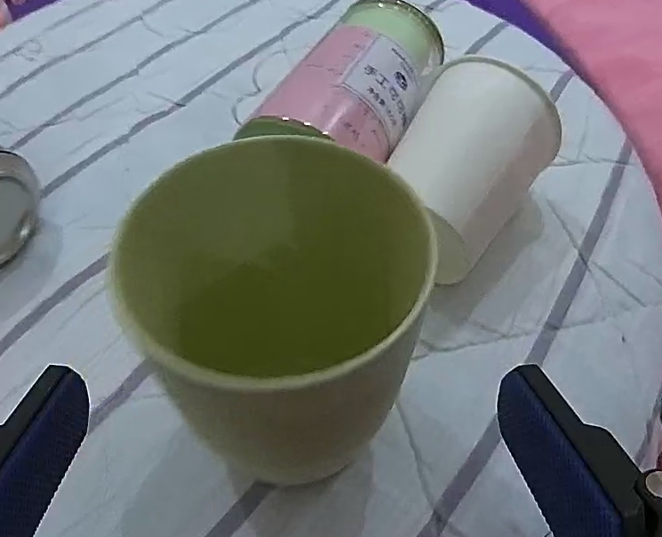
- pixel (211, 57) distance from lens: 356 millimeters
- more remote of pixel (353, 306) and pixel (546, 446): pixel (353, 306)
- sensor-to-pixel (232, 209) distance: 157 millimeters
- pixel (569, 98) depth (from camera): 326 millimeters
- distance from camera to pixel (624, 209): 268 millimeters
